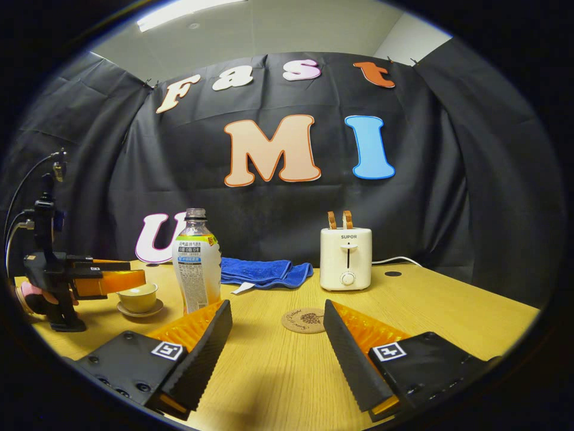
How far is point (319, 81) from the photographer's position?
2.397 feet

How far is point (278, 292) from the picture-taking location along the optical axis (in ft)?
1.47

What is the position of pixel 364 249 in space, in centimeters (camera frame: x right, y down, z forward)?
(17.9, 8.9, 41.0)

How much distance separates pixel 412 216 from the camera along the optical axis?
613 mm

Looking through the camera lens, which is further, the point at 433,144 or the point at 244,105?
the point at 244,105

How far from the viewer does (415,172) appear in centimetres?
60.5

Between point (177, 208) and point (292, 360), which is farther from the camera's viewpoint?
point (177, 208)

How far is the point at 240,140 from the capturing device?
75.3 centimetres

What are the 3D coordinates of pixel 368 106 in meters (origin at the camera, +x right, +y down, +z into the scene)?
(0.364, -0.553, 0.671)

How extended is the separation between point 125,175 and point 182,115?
520 millimetres

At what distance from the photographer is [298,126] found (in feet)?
2.35

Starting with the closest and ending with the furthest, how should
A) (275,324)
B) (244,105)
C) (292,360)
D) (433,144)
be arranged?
1. (292,360)
2. (275,324)
3. (433,144)
4. (244,105)

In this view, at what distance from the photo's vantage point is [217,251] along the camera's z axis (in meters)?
0.22

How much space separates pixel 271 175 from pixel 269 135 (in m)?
0.20

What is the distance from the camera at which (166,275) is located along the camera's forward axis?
1.743 ft

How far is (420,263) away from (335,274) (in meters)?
0.46

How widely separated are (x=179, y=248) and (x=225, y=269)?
15.14 inches

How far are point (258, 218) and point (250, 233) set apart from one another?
0.255 ft

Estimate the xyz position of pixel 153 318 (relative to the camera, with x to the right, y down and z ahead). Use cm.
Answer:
(-24.7, 21.7, 24.3)

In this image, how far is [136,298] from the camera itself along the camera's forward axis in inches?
8.40

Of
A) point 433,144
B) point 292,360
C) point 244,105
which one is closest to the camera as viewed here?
point 292,360

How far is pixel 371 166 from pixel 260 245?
0.56 m

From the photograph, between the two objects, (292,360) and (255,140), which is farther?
(255,140)
